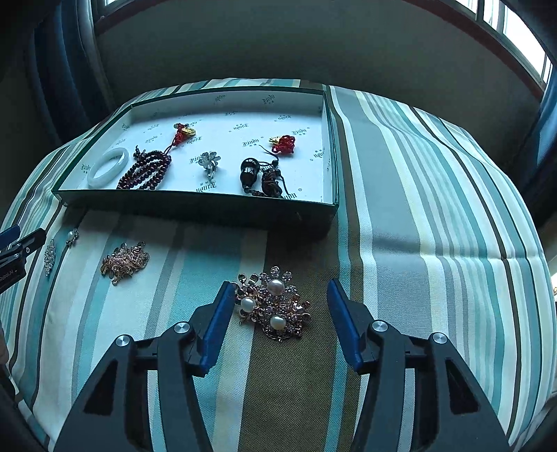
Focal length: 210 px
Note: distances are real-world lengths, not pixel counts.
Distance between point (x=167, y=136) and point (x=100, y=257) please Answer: approx. 7 in
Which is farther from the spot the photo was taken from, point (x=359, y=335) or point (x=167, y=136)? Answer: point (x=167, y=136)
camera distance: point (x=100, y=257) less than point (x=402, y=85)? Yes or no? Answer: yes
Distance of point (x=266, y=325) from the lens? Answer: approx. 5 in
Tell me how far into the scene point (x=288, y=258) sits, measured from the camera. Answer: approx. 6 in
